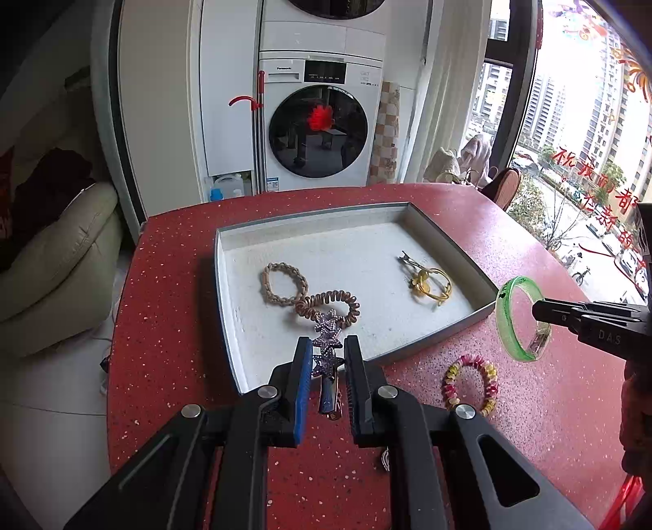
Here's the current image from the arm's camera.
<question>What depth would a depth sensor at the camera report for the washing machine at pixel [322, 122] (centimeters)?</question>
<answer>The camera is 103.8 cm from the washing machine at pixel [322, 122].</answer>
<question>Estimate how far from the lens the spot at [252, 209] is. I need it in centimeters.</question>
<answer>Maybe 39.0 cm.</answer>
<question>In three-dimensional space, how far apart are the red table at pixel [171, 326] and the purple star hair clip at pixel [326, 347] (centimeters)?</question>
<answer>Around 19.5 cm.</answer>
